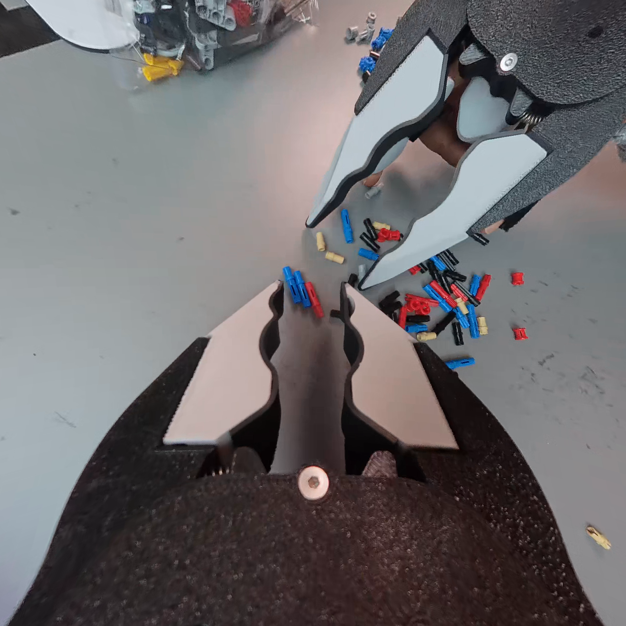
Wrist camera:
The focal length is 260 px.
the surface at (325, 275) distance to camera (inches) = 6.9
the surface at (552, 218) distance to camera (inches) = 9.1
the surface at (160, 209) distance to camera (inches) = 6.4
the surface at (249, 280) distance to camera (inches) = 6.5
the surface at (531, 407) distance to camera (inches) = 7.2
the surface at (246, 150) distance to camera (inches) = 7.3
